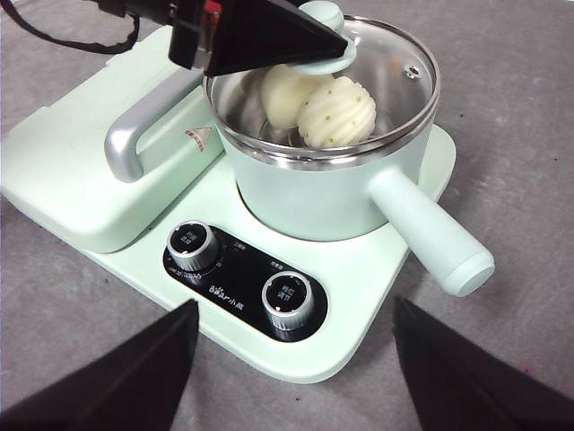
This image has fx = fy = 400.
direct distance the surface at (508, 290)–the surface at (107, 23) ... 688 mm
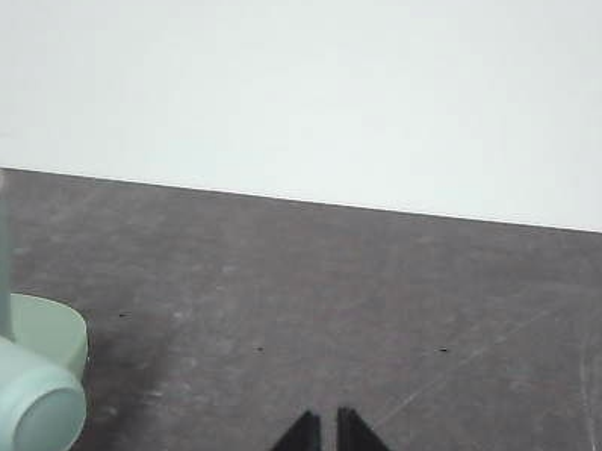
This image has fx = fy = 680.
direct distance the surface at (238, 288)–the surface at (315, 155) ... 245 mm
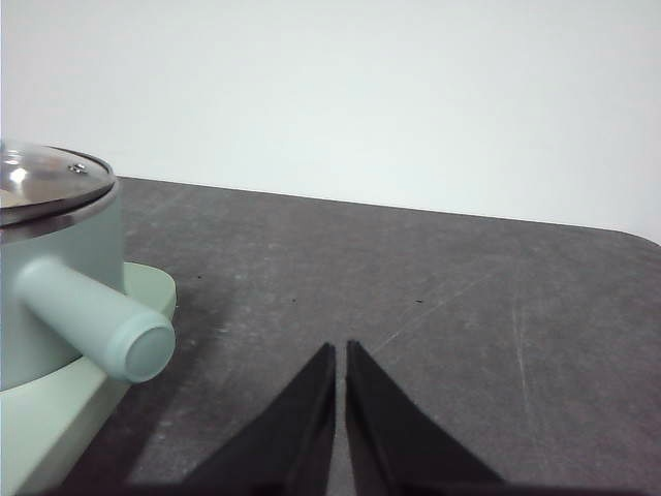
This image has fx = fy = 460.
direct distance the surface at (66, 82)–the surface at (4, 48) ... 99 mm
